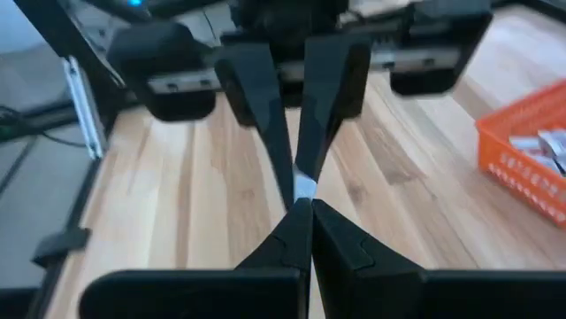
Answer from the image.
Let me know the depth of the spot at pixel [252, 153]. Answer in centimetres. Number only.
37.6
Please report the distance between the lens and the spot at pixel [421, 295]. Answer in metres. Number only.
0.036
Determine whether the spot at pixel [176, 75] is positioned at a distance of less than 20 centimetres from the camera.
yes
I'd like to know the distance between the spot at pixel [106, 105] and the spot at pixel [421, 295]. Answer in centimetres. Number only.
57.1
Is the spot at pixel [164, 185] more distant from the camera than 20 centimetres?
yes
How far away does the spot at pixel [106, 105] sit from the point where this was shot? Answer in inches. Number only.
19.4
